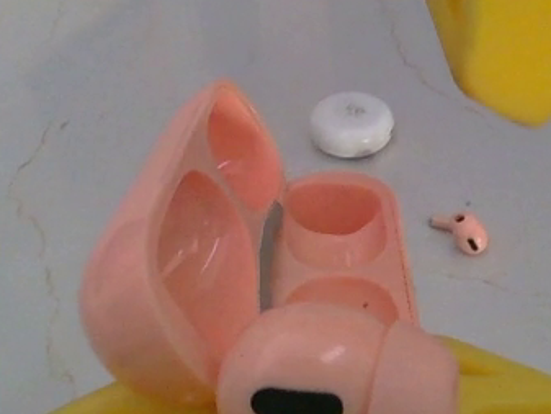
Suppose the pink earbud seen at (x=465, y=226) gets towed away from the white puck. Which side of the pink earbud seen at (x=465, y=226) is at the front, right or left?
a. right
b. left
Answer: a. right
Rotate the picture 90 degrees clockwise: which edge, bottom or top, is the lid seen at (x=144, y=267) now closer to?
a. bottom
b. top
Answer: b. top
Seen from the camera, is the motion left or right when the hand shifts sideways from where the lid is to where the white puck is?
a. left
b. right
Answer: b. right
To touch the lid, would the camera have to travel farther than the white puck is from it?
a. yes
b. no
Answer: b. no
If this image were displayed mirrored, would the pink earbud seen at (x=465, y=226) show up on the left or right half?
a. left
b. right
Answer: a. left
